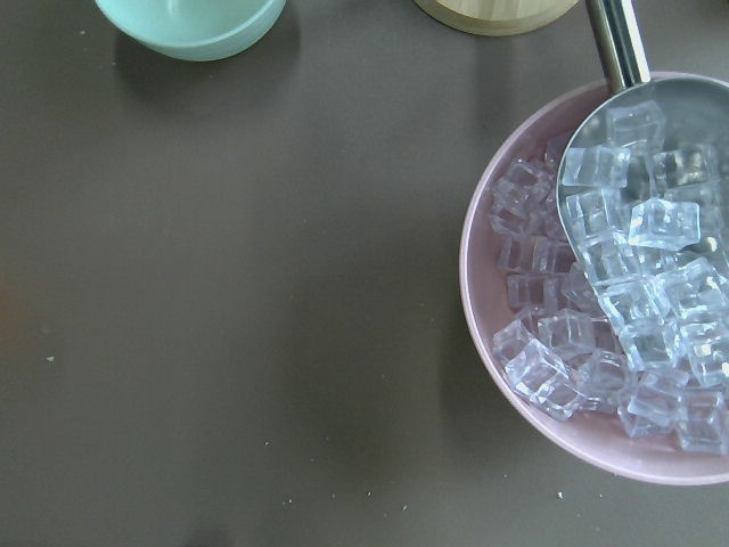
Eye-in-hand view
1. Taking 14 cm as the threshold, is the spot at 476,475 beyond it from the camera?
Yes.
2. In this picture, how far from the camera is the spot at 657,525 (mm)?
329
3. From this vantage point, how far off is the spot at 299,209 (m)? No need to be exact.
0.37
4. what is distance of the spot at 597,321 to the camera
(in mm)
288
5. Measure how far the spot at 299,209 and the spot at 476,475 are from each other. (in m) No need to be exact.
0.21
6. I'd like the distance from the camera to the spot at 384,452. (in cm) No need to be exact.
34
